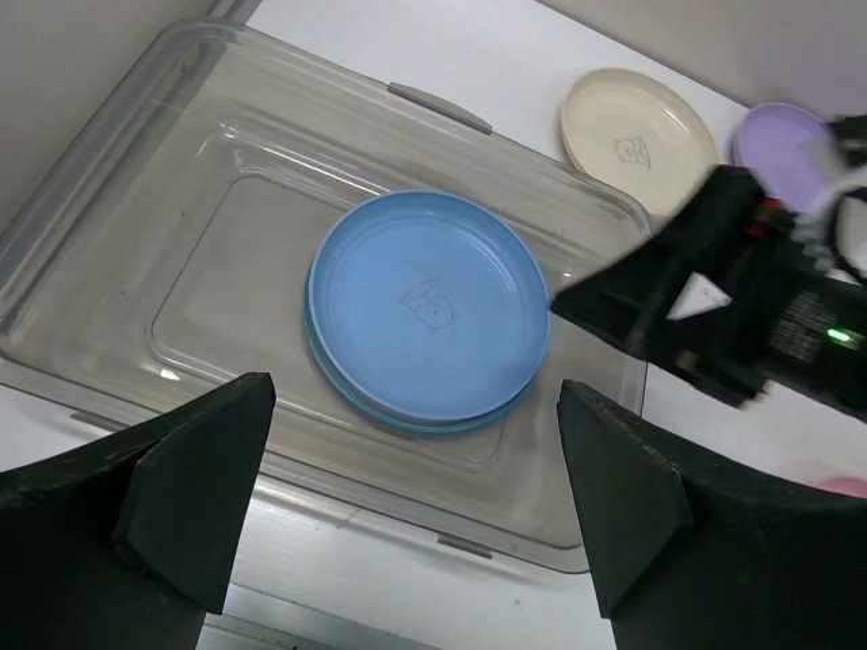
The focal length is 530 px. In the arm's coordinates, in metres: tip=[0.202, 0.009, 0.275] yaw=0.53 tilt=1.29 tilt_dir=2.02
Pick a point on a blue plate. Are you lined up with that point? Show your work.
Blue plate: pixel (428, 297)
Going straight down, the gripper lands at: (324, 488)
Offset right in the picture ≈ 0.071 m
Offset up in the picture ≈ 0.152 m
Picture right, in the arm's axes = (cos(yaw), sin(yaw)) = (cos(0.53), sin(0.53)) = (0.863, 0.506)
Picture up, in the arm's axes = (-sin(yaw), cos(yaw)) = (-0.506, 0.863)
Move = offset right · picture right + offset up · picture up = 0.071 · (0.863, 0.506) + 0.152 · (-0.506, 0.863) = (-0.016, 0.167) m
Goal = tip + move = (0.202, 0.009) + (-0.016, 0.167) = (0.186, 0.176) m
Distance to move = √((-0.016)² + 0.167²) = 0.168 m
Lined up (within 0.02 m)? 0.168 ≥ 0.02, so no
